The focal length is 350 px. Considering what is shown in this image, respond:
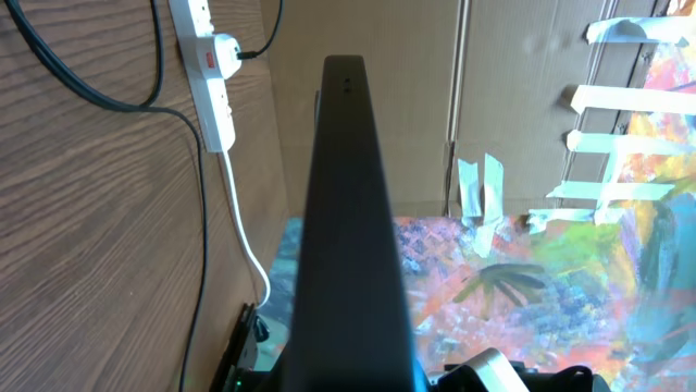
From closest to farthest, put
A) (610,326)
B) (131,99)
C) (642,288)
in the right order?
1. (131,99)
2. (642,288)
3. (610,326)

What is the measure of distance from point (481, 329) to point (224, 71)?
1165mm

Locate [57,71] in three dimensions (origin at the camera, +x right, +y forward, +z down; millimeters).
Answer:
(-209, 250, -89)

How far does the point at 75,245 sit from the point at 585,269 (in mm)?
1272

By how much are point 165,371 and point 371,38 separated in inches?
28.56

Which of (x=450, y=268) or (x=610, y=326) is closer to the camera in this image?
(x=450, y=268)

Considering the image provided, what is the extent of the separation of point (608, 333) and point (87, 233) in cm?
151.6

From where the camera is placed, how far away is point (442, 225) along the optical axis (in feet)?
3.35

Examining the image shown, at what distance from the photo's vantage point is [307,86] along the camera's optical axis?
33.17 inches

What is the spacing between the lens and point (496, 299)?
3.789 feet

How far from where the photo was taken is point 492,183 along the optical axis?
3.133 ft

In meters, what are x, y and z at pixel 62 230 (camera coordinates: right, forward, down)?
(-0.210, 0.256, 0.025)

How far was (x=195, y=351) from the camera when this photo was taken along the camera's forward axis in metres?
0.45

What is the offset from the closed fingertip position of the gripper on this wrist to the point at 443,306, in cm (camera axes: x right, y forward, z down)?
(31.3, 107.4, 33.1)

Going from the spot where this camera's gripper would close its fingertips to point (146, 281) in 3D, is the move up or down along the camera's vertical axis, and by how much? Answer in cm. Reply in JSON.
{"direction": "down", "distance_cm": 5.1}

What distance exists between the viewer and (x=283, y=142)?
0.91 m

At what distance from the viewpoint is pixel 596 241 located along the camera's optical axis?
1.04 m

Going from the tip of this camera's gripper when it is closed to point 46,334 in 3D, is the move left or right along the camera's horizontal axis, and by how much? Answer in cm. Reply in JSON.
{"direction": "left", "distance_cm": 20.8}

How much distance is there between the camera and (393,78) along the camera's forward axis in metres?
0.83

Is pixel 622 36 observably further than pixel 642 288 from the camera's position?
No

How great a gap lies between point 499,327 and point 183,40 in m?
1.24

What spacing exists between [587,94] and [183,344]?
973mm

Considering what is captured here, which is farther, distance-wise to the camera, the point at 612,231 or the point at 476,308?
the point at 476,308

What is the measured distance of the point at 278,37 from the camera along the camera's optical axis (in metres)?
0.80

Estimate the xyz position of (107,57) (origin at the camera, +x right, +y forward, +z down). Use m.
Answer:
(-0.210, 0.304, -0.121)

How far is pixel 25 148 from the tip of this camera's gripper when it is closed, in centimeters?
25.8

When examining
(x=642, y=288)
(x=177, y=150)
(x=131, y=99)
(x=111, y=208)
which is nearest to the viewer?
(x=111, y=208)
